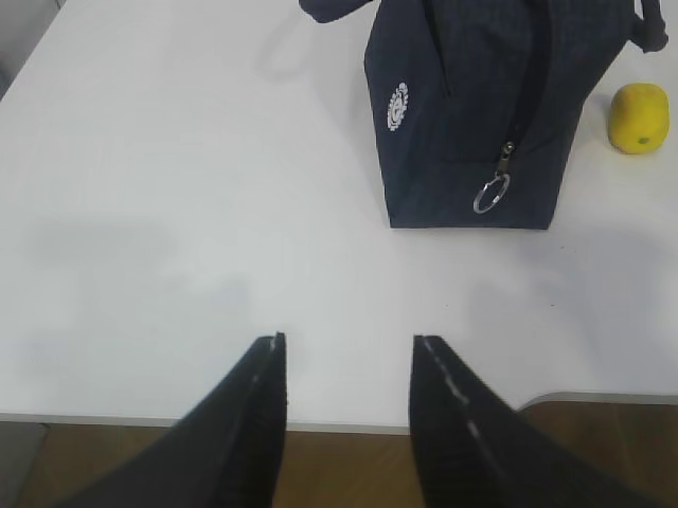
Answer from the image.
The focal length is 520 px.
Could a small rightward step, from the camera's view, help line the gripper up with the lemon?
yes
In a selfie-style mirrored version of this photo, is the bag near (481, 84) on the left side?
yes
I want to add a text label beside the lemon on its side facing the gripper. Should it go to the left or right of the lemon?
left
